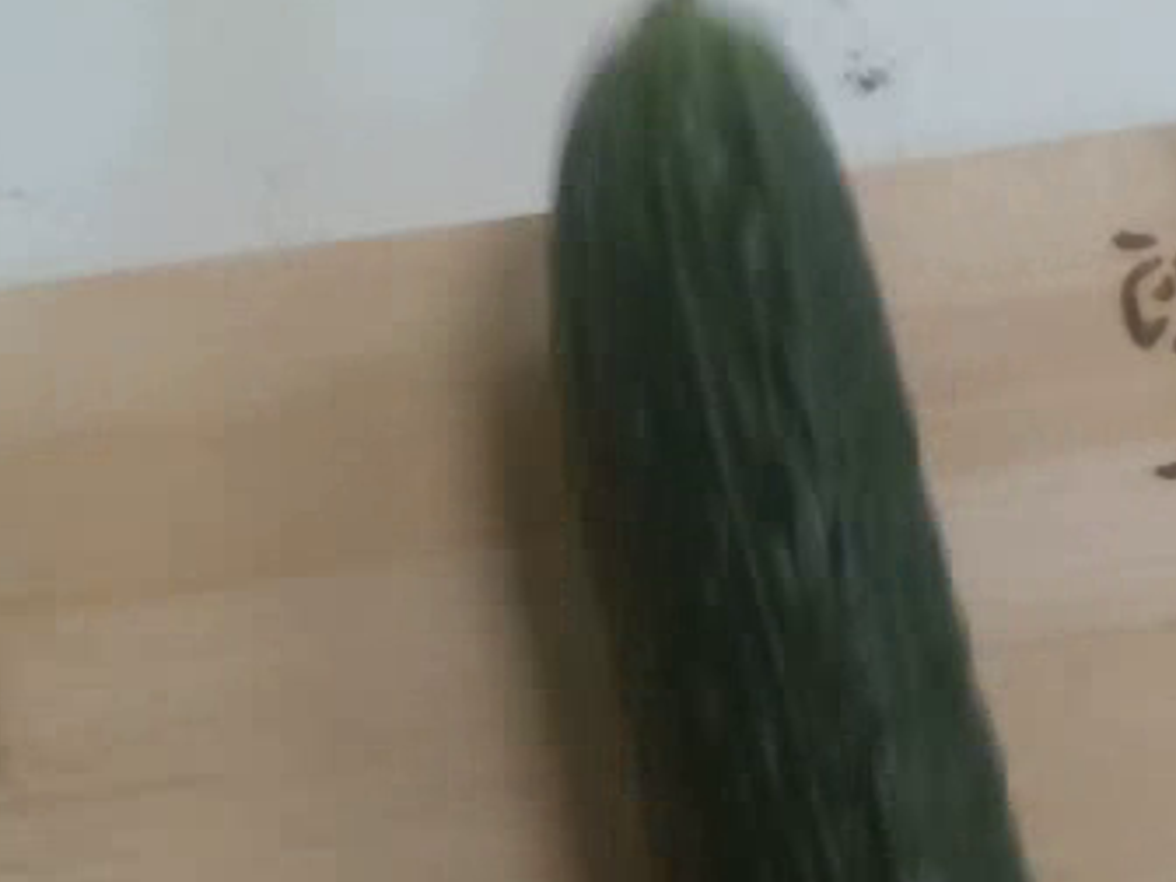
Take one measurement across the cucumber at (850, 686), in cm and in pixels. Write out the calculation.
Actual size ≈ 3.7 cm
Edge pixels: (630, 745), (972, 654)
Size in pixels = √((972 − 630)² + (745 − 654)²) = 354 px
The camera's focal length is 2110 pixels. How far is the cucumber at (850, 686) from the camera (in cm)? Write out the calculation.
Depth = focal length × actual size / size in pixels = 2110 × 3.7 / 354 = 22.1 cm
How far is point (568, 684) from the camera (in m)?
0.264
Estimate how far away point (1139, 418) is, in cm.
28.2
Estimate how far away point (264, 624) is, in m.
0.266
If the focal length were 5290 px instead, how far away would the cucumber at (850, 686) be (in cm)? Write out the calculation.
Depth = focal length × actual size / size in pixels = 5290 × 3.7 / 354 = 55.3 cm
